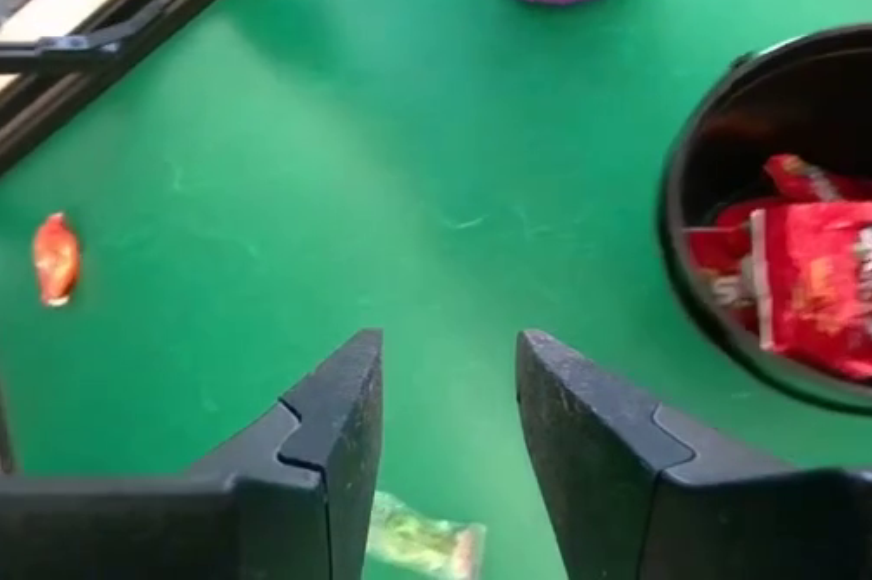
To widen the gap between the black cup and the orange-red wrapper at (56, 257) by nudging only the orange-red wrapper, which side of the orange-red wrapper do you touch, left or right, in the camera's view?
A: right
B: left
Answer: A: right
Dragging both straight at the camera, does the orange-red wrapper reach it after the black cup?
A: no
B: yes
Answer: B: yes
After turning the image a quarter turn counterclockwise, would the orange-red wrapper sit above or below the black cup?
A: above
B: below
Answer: B: below
